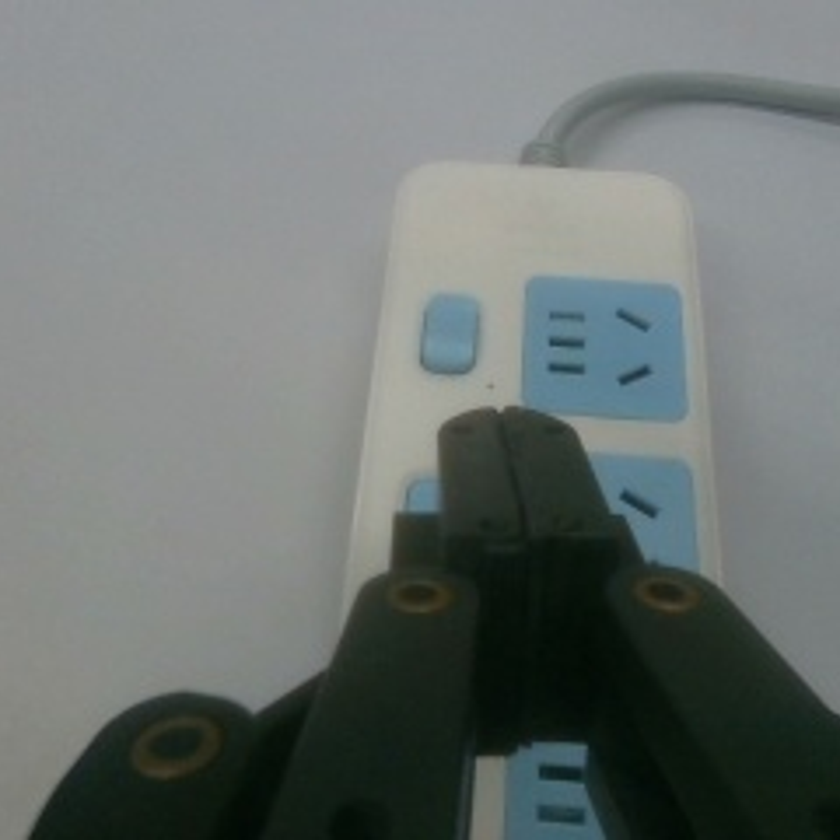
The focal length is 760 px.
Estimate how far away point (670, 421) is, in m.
0.16
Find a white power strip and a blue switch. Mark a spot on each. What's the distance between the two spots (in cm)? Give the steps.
White power strip: pixel (540, 369), depth ≈ 16.3 cm
Blue switch: pixel (446, 330), depth ≈ 16.6 cm
Offset across the image ≈ 2.2 cm
Depth offset = 16.6 - 16.3 = 0.3 cm
Total distance = sqrt(offset across the image^2 + depth offset^2) = sqrt(2.2^2 + 0.3^2) = 2.2 cm
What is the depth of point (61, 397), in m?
0.19
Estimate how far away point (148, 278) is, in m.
0.21
